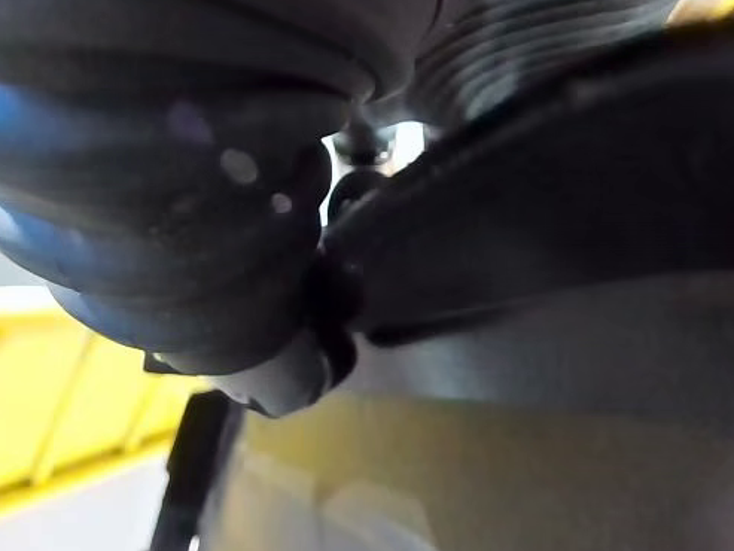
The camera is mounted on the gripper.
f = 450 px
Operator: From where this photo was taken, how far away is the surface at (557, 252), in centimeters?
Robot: About 7.3 centimeters
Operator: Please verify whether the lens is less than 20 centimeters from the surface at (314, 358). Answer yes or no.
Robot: Yes
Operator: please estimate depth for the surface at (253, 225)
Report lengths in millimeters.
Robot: About 63 millimeters
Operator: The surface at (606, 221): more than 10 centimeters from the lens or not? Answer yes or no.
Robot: No
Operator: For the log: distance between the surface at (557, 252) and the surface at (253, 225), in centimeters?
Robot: About 4.8 centimeters
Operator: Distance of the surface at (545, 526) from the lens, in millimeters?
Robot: About 59 millimeters
